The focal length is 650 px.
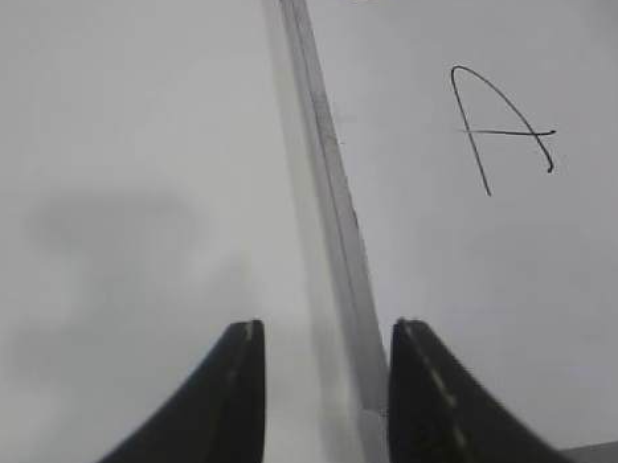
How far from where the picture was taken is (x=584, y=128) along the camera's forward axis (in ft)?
1.431

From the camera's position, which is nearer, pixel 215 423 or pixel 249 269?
pixel 215 423

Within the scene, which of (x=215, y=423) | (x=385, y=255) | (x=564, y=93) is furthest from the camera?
(x=564, y=93)

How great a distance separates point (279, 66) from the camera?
493 mm

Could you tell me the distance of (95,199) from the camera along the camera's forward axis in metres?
0.422

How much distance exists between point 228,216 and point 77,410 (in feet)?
0.458

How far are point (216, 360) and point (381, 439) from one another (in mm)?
238

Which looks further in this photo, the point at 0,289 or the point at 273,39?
the point at 273,39

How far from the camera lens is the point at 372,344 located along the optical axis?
1.149 feet

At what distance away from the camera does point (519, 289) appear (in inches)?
14.41

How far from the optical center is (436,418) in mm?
85

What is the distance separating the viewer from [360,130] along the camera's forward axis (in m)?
0.440

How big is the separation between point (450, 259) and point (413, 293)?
0.032 meters

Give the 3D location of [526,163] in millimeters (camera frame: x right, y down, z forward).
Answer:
(140, -44, 419)

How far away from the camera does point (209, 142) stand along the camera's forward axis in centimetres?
44.9

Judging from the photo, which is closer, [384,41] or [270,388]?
[270,388]

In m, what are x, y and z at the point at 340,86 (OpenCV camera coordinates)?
(0.023, -0.105, 0.466)

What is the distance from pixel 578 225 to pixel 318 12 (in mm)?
265

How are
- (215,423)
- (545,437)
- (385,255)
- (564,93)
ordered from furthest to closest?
(564,93), (385,255), (545,437), (215,423)

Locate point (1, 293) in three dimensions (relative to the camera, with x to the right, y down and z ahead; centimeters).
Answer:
(-17.7, 3.5, 38.3)

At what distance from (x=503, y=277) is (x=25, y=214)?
0.295 m

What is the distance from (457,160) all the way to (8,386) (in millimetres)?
293

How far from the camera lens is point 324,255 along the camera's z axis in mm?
392
